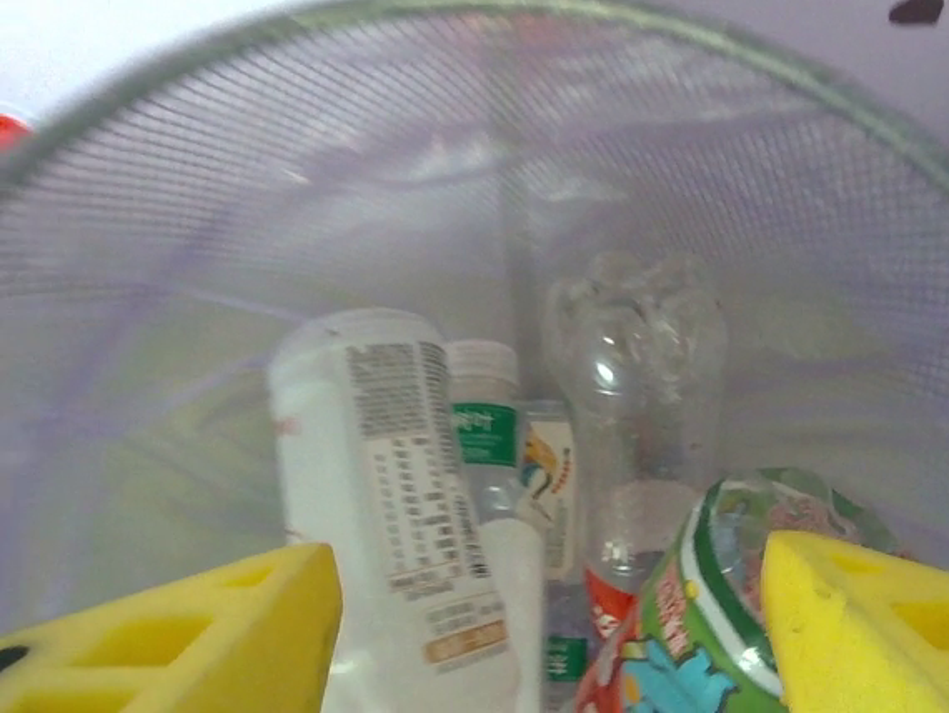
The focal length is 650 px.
Prompt: Is the white-labelled bottle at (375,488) within 31 centimeters of the gripper's fingertips in a straight line? True or false?
Response: true

Prompt: Looking at this photo, which direction (right or left) should the gripper shift to avoid the bin at (430,150)?
Response: right

Prompt: Which is it in the photo: is the bin at (430,150) up or down from the white-labelled bottle?
Response: up

Prompt: Does a forward translation of 10 centimeters carry the gripper's fingertips past the point level with the bin at (430,150)? True or false?
Response: false

